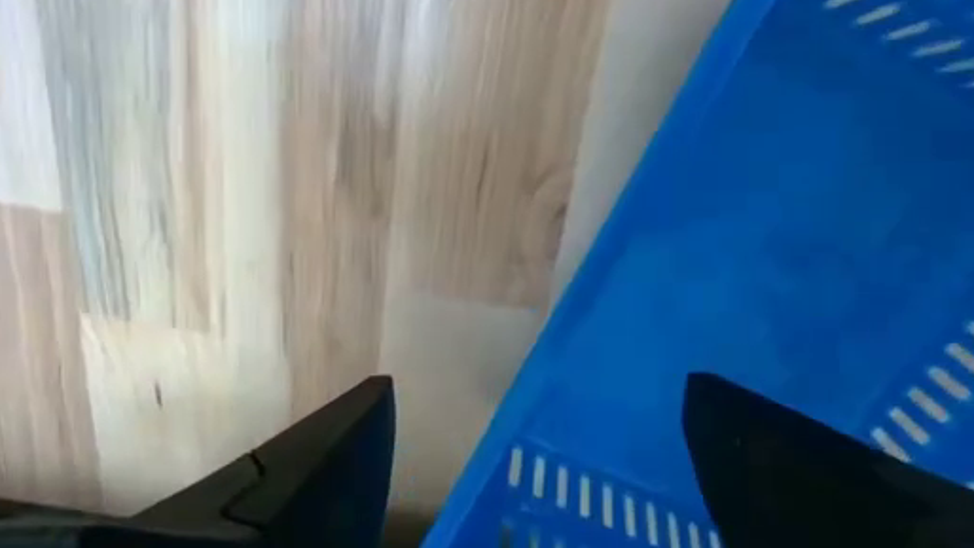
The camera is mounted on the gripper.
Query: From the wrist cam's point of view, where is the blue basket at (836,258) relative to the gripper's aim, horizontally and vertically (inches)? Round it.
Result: Aiming the tool tip at the blue basket without moving forward requires 3 in right and 0 in up.
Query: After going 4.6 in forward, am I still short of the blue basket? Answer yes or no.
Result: no
